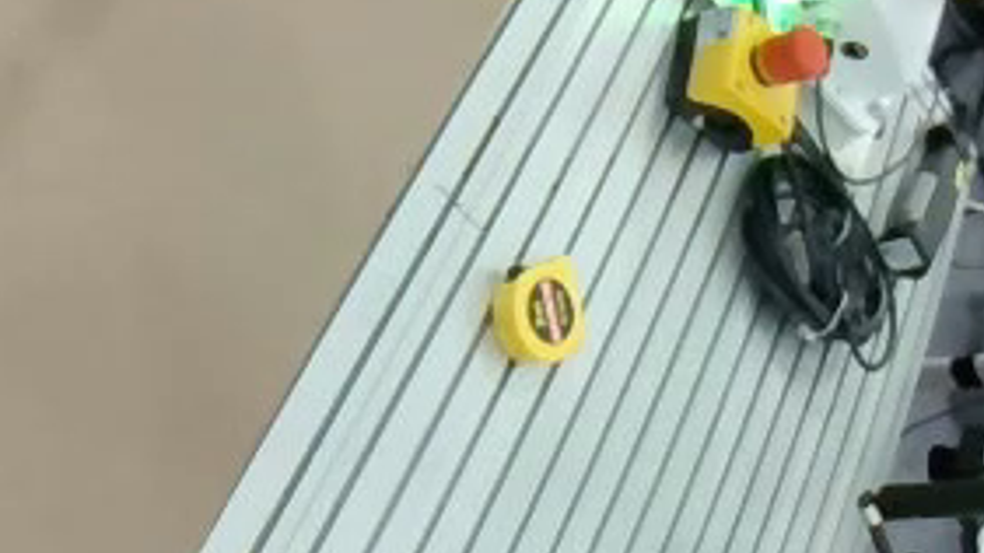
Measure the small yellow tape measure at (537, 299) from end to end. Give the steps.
Real span: about 5.8 cm
Endpoints: (537, 264), (537, 362)
Span in pixels = 362 - 264 = 98 px
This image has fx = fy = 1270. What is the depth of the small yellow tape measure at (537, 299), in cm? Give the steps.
Depth = focal length * real span / span in pixels = 1270 * 5.8 / 98 = 75.2 cm
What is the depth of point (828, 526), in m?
0.957
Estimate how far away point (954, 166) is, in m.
1.061
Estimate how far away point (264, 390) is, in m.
0.476
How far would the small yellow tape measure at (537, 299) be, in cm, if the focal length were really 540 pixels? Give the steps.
Depth = focal length * real span / span in pixels = 540 * 5.8 / 98 = 32.0 cm
